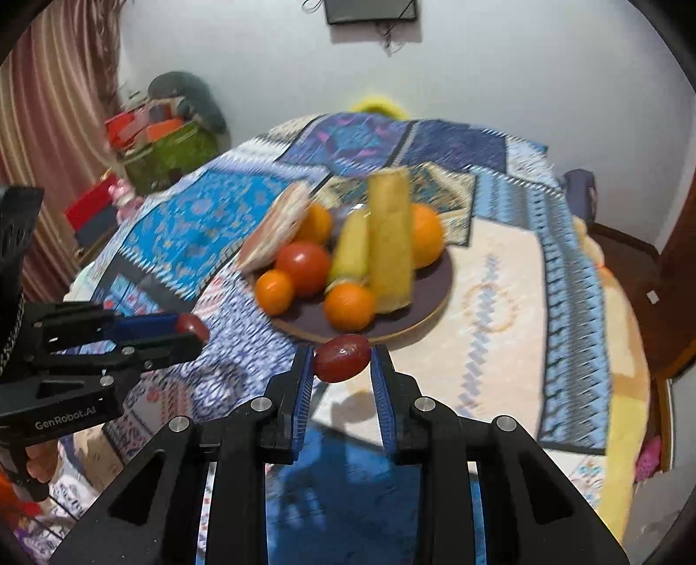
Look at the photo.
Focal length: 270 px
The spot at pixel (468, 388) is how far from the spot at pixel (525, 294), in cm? 11.7
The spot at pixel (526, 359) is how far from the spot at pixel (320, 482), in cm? 18.6
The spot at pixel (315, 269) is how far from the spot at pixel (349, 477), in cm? 16.0
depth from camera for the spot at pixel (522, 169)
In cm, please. 38.1
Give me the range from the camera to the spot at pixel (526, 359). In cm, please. 18.6
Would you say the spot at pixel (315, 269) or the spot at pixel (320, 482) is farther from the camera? spot at pixel (315, 269)
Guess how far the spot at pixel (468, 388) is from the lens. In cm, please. 17.9
